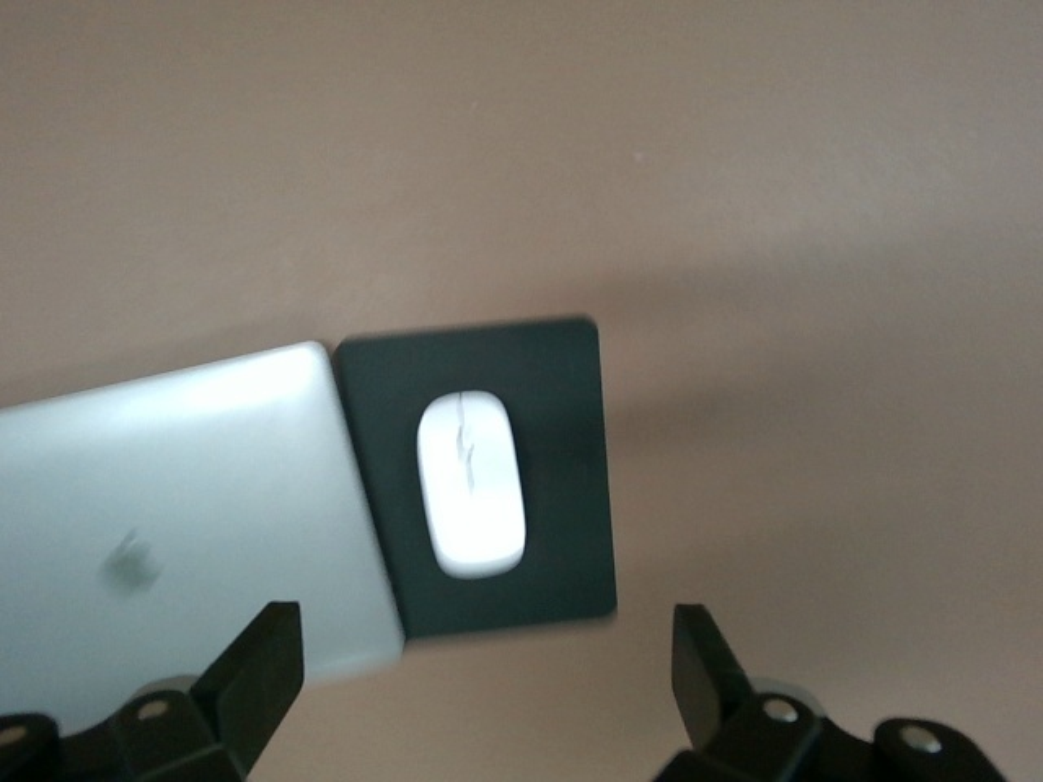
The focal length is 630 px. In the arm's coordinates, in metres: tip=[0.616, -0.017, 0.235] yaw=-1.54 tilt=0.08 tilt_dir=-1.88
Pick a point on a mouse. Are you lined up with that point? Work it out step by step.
Mouse: at (465, 435)
Where the gripper would land: (483, 455)
Offset right in the picture ≈ -0.011 m
Offset up in the picture ≈ 0.013 m
Picture right, in the arm's axes = (cos(yaw), sin(yaw)) = (cos(-1.54), sin(-1.54)) = (0.031, -1.000)
Picture up, in the arm's axes = (-sin(yaw), cos(yaw)) = (1.000, 0.031)
Move = offset right × picture right + offset up × picture up = -0.011 × (0.031, -1.000) + 0.013 × (1.000, 0.031) = (0.013, 0.011) m
Target = tip + move = (0.616, -0.017) + (0.013, 0.011) = (0.629, -0.006) m
Length of the move = √(0.013² + 0.011²) = 0.017 m
Lined up (within 0.02 m)? 0.017 < 0.02, so yes
